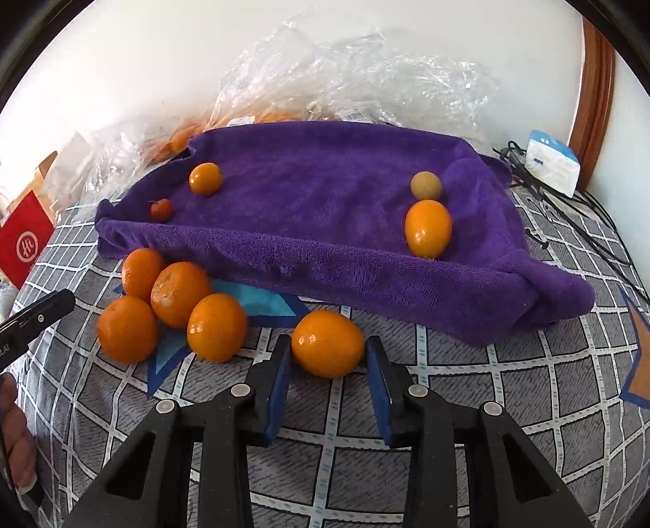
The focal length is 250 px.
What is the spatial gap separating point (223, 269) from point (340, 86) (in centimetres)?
32.4

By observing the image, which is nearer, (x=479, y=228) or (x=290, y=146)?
(x=479, y=228)

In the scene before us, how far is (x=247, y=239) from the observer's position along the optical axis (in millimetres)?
130

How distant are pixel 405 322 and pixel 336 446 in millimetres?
74

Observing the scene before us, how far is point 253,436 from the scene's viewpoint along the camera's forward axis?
0.061m

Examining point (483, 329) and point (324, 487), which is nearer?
point (324, 487)

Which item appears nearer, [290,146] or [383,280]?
[383,280]

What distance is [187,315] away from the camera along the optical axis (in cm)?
12.2

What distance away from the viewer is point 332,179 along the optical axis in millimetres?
225

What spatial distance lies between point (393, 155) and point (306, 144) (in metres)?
0.101

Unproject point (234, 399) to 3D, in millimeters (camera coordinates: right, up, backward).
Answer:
(-29, -43, -69)

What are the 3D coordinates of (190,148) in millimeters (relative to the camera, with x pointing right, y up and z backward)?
(-166, 144, -259)

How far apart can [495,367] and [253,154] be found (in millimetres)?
315

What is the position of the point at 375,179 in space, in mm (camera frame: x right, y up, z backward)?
(46, 77, -221)

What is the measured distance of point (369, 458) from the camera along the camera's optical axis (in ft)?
0.280

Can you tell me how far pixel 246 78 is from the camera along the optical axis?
0.318 meters

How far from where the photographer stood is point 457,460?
0.256 feet

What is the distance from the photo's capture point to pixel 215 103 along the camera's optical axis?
33.7cm

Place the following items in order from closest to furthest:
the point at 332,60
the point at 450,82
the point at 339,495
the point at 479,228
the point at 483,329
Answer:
the point at 339,495, the point at 483,329, the point at 479,228, the point at 450,82, the point at 332,60

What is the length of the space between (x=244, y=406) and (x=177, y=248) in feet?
0.392

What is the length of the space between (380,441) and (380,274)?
79 millimetres

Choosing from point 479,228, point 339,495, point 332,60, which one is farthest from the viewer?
point 332,60

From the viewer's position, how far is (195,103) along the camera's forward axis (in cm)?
39.0
